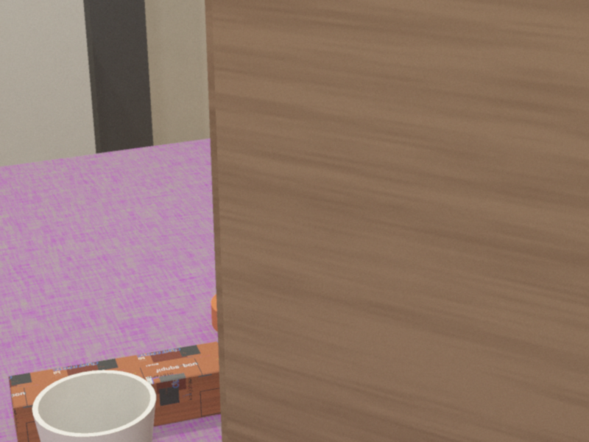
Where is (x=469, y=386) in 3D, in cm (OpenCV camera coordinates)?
(8.6, 8.1, 51.7)

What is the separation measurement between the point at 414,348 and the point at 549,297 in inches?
3.07

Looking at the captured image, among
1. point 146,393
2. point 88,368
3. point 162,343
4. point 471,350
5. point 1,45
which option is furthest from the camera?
point 1,45

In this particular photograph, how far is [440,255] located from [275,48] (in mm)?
126

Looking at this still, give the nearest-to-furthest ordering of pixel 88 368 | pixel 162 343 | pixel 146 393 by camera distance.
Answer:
pixel 146 393 < pixel 88 368 < pixel 162 343

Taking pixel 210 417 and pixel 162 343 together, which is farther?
pixel 162 343

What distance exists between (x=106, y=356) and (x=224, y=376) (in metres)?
0.258

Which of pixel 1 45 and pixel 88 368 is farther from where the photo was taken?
pixel 1 45

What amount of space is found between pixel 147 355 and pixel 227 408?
0.570 ft

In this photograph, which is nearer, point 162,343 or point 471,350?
point 471,350

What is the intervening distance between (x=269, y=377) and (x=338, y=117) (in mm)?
160

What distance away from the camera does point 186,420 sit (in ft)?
2.460

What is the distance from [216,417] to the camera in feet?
2.477

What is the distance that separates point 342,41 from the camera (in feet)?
1.598

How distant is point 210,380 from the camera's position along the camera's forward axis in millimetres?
744

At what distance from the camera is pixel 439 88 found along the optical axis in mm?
471

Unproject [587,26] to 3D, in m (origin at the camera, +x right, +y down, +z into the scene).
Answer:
(0.119, -0.079, 0.429)

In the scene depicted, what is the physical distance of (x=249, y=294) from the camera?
56.7 centimetres

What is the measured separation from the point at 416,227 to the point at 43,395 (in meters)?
0.263

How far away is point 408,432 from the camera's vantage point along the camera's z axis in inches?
21.48

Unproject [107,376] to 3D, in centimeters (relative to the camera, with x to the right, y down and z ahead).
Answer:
(-11.6, 9.6, 65.2)

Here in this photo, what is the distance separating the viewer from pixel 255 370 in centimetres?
58.4

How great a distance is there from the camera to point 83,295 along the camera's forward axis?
934 mm
